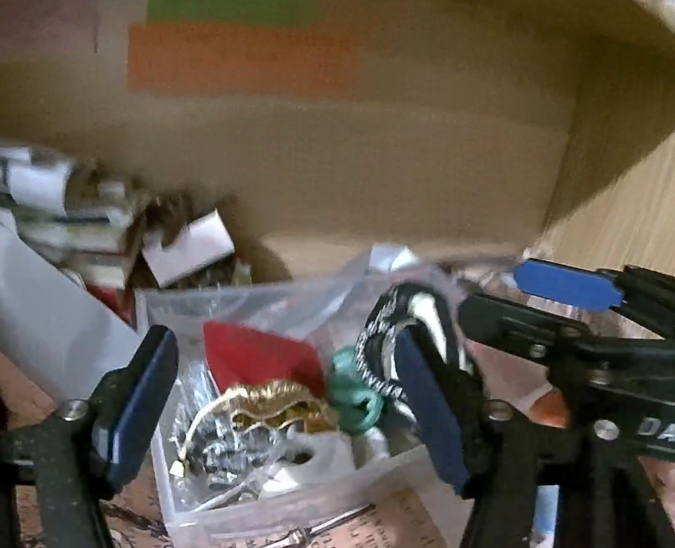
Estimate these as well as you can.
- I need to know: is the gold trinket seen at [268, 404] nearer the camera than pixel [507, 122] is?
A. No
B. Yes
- B.
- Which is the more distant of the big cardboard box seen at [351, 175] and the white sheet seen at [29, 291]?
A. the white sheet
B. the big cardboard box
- B.
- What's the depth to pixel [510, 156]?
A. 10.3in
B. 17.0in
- B.
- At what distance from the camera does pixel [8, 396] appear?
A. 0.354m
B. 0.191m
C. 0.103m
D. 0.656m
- B.
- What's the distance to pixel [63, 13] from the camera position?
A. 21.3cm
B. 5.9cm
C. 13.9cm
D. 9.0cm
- A.
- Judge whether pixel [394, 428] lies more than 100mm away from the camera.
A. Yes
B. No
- A.
